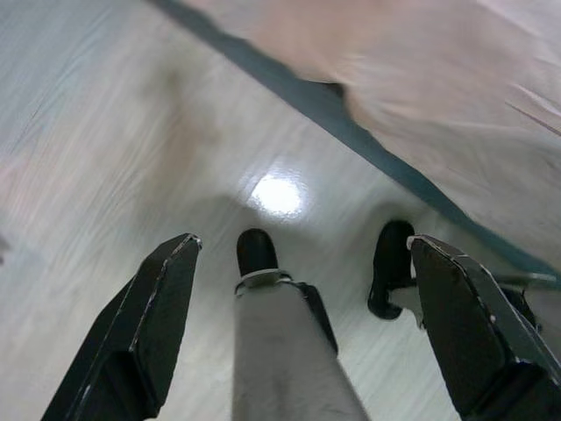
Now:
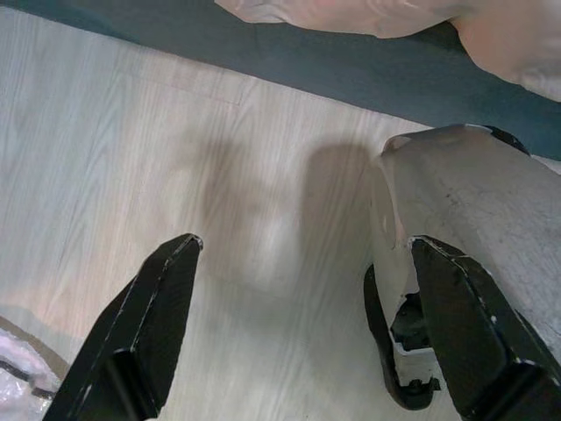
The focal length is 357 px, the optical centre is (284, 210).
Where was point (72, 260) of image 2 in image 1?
[25, 149]
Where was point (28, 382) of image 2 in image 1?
out of view
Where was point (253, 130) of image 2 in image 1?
[209, 93]
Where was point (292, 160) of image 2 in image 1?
[232, 127]
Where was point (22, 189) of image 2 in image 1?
out of view
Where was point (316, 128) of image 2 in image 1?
[257, 108]
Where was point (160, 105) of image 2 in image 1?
[139, 47]
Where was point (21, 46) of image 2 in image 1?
out of view
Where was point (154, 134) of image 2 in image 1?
[127, 69]
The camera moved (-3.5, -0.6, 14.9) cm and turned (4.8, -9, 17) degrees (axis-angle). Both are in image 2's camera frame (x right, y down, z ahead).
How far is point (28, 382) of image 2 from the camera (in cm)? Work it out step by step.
In image 1: out of view, so can't triangulate
Estimated depth ≈ 51.5 cm
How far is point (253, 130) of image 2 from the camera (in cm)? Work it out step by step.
In image 1: (209, 93)
Lens distortion: small
With the camera's turn undone = (209, 93) rotated by (-4.8, 9, -17) degrees = (241, 145)
Disparity in y = 145 - 130 = 15 px
Pixels from centre = 145 - 210 = -65 px
Depth = (focal length × move down - pixels from centre × move ahead) / disparity = (357 × (-0.6) - (-65) × 14.9) / 15 = (-214.2 - (-968.5)) / 15 = 754.3 / 15 = 50.3 cm
